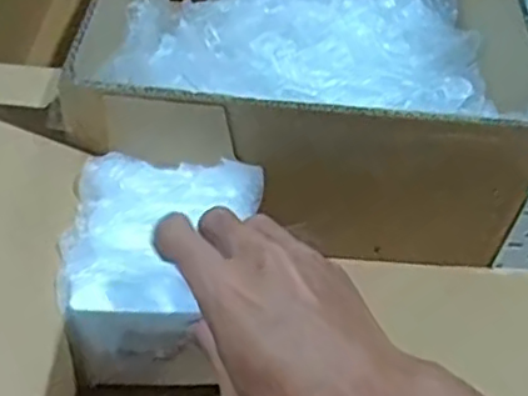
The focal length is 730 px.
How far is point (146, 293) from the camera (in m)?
0.39
